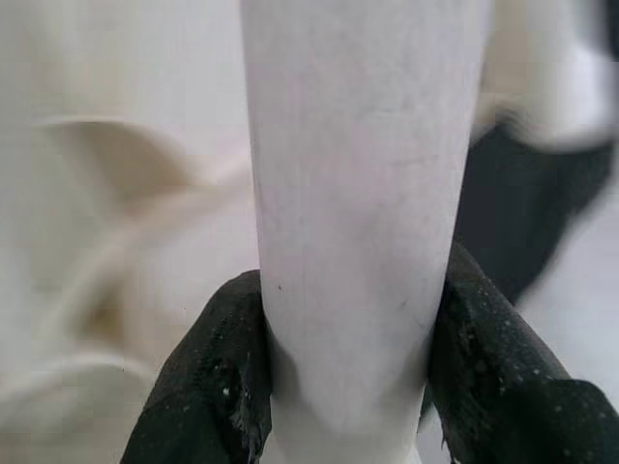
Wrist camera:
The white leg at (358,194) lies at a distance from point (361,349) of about 0.028 m.
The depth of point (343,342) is 0.066 m.
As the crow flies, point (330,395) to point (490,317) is 0.032 m.
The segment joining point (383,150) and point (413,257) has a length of 0.018 m.
